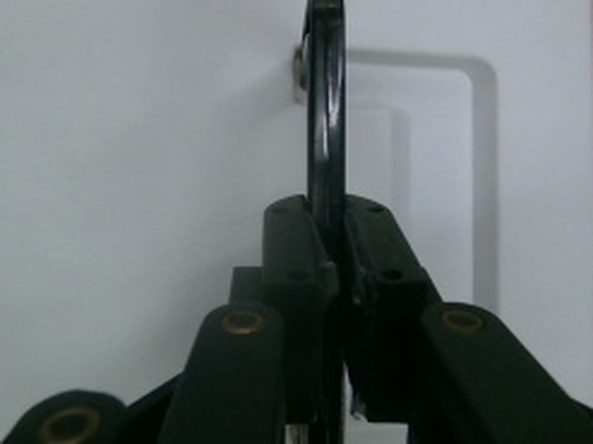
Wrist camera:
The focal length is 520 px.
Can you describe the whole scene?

A black two-fingered gripper reaches up from the bottom of the view, with its jaws closed around an upright black handle. Behind it is a plain, pale surface with a rounded-corner groove or outline on the right side.

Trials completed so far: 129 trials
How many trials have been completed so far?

So far, 129 trials have been completed.

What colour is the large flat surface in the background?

The background surface is white or pale grey.

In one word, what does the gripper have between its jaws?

Handle

Given 100 mm, is pixel <212, 25> nearer the camera than that? (yes/no)

No

